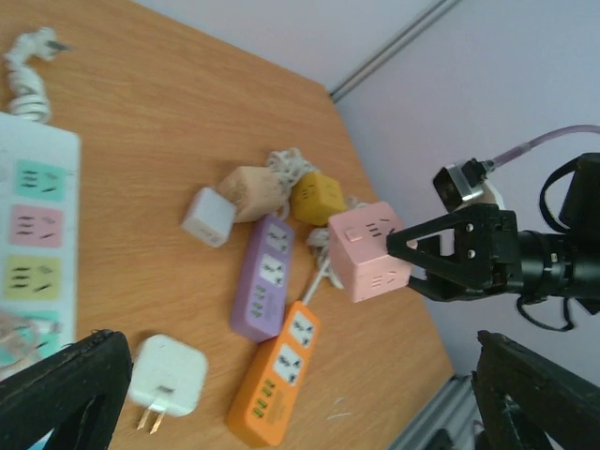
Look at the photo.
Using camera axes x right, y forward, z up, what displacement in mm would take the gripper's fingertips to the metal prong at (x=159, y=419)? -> (-115, 209, -131)
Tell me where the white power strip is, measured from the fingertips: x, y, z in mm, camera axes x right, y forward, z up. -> (-218, 211, 91)
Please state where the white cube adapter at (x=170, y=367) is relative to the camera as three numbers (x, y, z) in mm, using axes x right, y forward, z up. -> (-111, 318, -127)
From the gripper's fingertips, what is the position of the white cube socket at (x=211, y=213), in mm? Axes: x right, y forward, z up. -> (-98, 322, 44)
